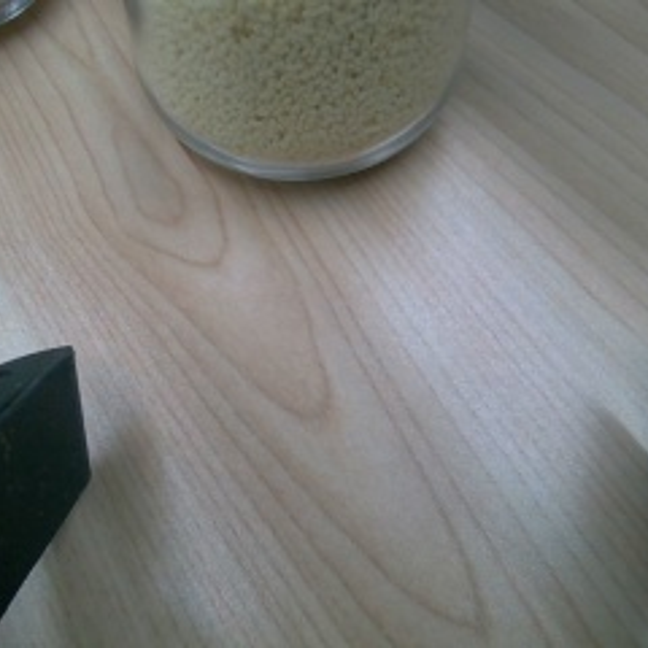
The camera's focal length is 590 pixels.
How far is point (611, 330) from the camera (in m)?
0.094
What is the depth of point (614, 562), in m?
0.079
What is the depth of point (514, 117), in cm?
11.5
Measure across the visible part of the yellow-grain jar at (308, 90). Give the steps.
Real size ≈ 4.8 cm
Edge pixels: (147, 90), (446, 90)
Size in the image = 446 − 147 = 299 px
